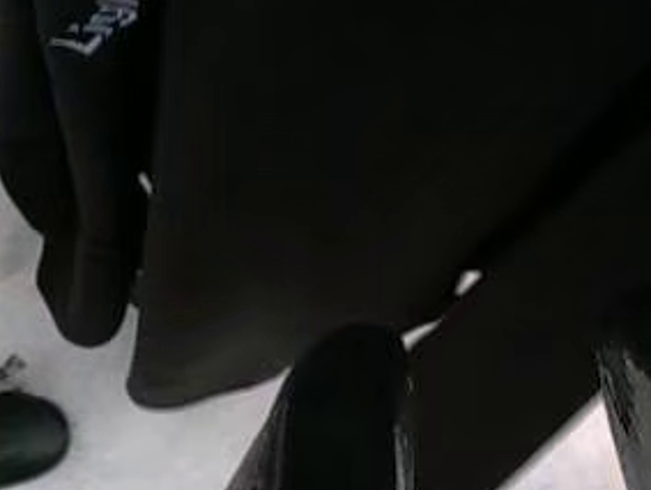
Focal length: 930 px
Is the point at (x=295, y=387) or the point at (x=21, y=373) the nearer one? point at (x=295, y=387)
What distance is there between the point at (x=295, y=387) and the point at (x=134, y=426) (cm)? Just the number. 67.6
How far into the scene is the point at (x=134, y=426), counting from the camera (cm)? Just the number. 72.7
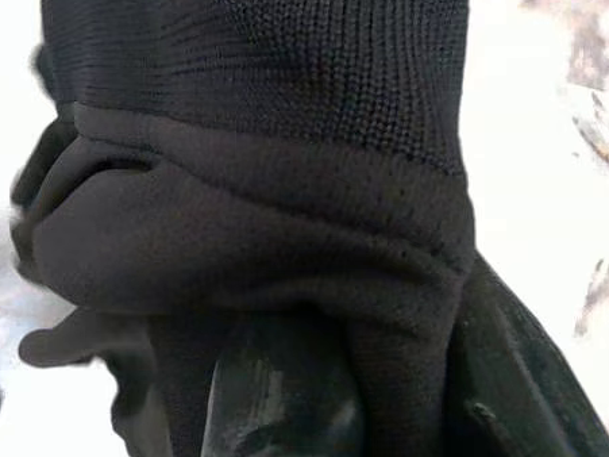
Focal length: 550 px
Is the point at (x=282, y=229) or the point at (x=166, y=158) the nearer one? point at (x=282, y=229)
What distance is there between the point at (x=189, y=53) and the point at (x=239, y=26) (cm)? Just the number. 1.1
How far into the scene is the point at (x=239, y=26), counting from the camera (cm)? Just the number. 6.5
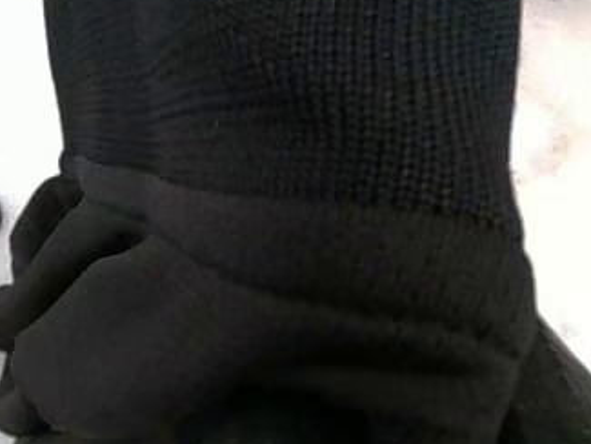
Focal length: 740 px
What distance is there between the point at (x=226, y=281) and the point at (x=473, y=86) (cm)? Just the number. 2.7
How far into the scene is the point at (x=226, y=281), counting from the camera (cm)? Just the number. 6.4
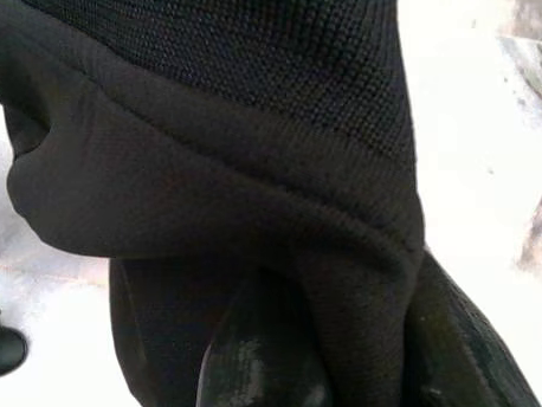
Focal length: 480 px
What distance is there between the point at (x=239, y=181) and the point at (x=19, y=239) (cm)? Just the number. 69.9
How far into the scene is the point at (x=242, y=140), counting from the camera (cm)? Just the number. 6.1
